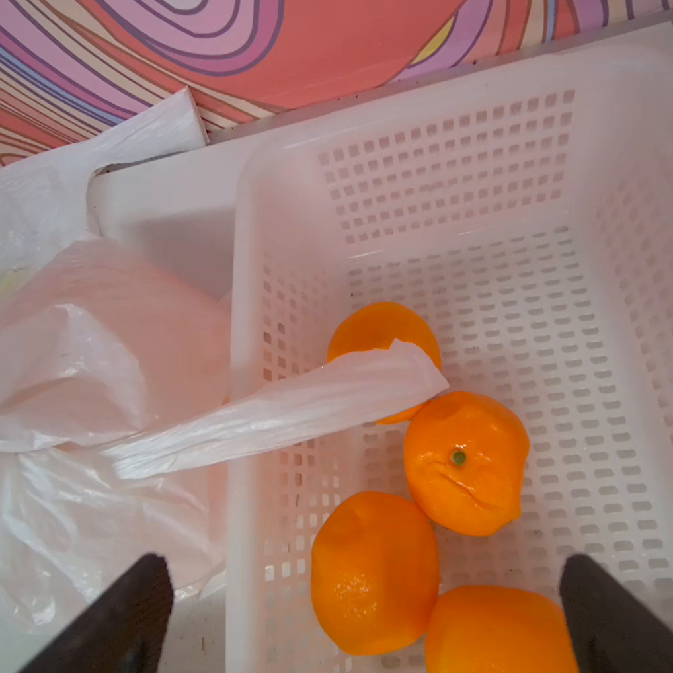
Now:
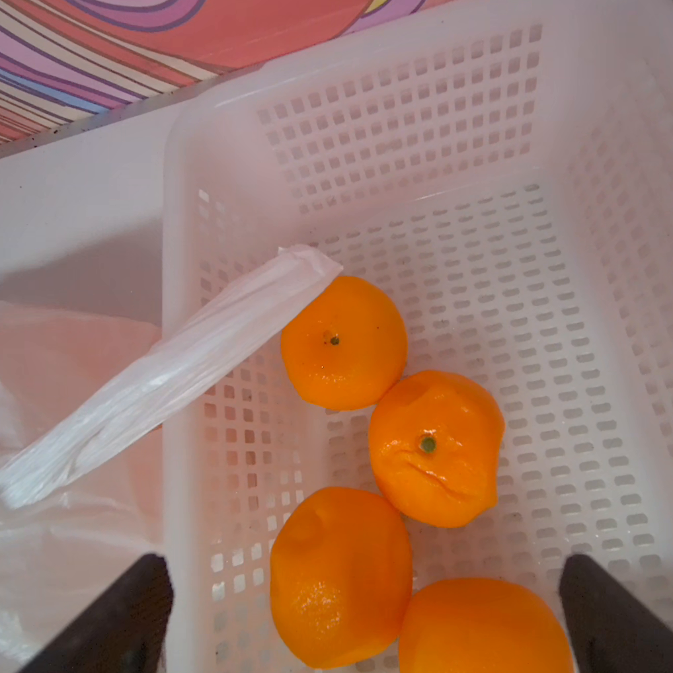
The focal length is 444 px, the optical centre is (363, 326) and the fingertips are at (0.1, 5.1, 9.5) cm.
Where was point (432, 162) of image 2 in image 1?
[469, 203]
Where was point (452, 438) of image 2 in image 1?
[481, 453]
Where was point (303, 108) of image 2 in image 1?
[358, 153]
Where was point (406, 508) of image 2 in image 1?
[436, 515]
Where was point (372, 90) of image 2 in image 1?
[420, 139]
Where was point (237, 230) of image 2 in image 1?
[293, 255]
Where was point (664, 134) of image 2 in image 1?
out of view
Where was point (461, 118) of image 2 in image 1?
[498, 166]
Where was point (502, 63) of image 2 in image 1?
[537, 121]
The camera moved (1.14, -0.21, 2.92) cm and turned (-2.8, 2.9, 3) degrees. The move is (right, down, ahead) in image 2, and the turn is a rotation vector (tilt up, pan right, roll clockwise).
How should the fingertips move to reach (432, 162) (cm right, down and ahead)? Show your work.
In image 1: (469, 203)
Lens distortion: small, but non-square pixels can throw off triangulation
Depth ≈ 30.4 cm
Right of the camera ≈ 4.8 cm
Down from the camera ≈ -10.4 cm
From the fingertips = (right, down, depth) − fingertips = (4.8, -10.4, 30.4) − (0.1, 5.1, 9.5) = (4.7, -15.5, 20.9) cm
If I closed now, would that point be between the fingertips? no
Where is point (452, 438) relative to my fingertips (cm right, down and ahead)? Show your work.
In image 1: (481, 453)
Lens distortion: small, but non-square pixels can throw off triangulation
Depth ≈ 22.1 cm
Right of the camera ≈ 4.5 cm
Down from the camera ≈ 5.2 cm
From the fingertips = (right, down, depth) − fingertips = (4.5, 5.2, 22.1) − (0.1, 5.1, 9.5) = (4.4, 0.1, 12.6) cm
If I closed now, would that point be between the fingertips? no
